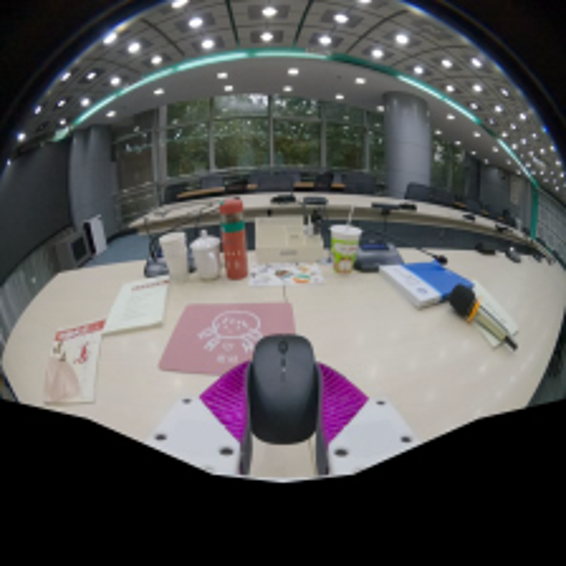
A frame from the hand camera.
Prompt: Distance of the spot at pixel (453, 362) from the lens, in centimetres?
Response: 32 centimetres.

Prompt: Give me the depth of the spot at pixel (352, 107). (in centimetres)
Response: 419 centimetres.

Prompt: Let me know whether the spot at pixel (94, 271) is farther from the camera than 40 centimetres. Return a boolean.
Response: True

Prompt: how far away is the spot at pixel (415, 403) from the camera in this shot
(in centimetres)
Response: 27 centimetres.

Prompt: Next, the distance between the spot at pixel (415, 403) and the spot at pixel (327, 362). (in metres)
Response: 0.18 metres.

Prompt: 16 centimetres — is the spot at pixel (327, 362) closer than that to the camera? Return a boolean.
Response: False

